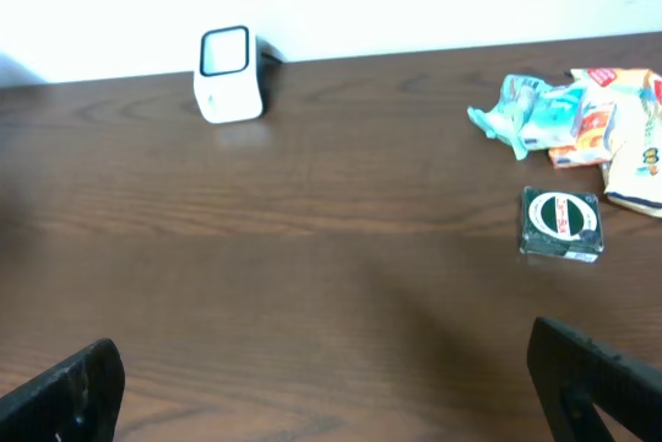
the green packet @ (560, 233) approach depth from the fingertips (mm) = 248
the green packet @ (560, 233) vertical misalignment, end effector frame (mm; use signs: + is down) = 89
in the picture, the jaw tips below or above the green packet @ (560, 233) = below
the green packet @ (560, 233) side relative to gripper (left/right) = right
